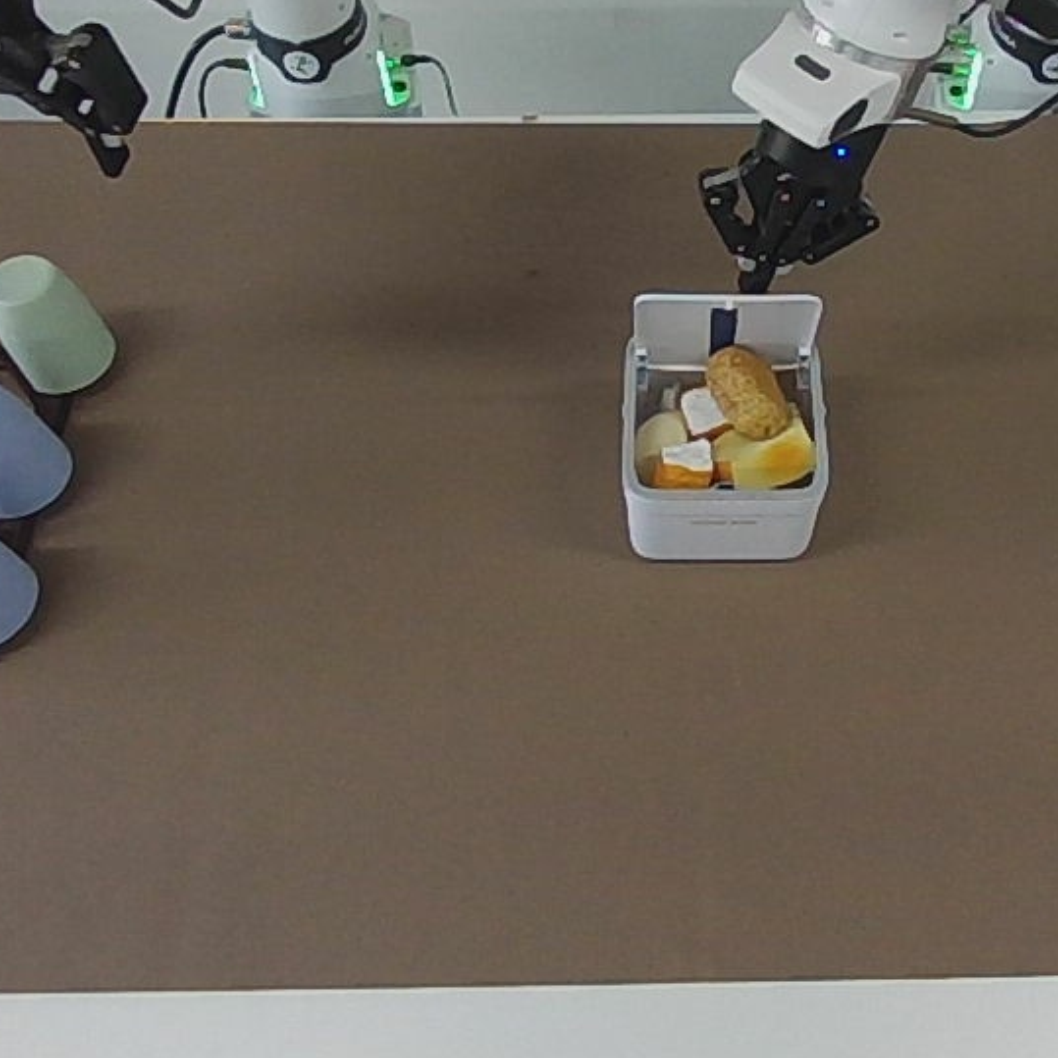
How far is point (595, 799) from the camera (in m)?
0.846
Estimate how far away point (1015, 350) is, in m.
1.085
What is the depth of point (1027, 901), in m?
0.813
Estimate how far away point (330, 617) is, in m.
0.922
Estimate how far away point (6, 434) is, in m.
0.892
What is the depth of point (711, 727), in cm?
87.7
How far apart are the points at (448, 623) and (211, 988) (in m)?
0.278
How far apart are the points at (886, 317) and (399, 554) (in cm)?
47.8
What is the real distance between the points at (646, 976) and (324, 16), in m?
0.953
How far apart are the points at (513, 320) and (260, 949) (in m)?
0.532
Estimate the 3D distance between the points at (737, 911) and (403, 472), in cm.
43.0
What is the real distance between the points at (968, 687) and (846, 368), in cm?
30.2
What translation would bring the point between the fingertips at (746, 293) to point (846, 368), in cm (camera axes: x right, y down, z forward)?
9.9, 5.6, 21.7
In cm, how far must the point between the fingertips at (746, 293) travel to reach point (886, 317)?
28.5
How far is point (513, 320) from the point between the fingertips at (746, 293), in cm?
31.0
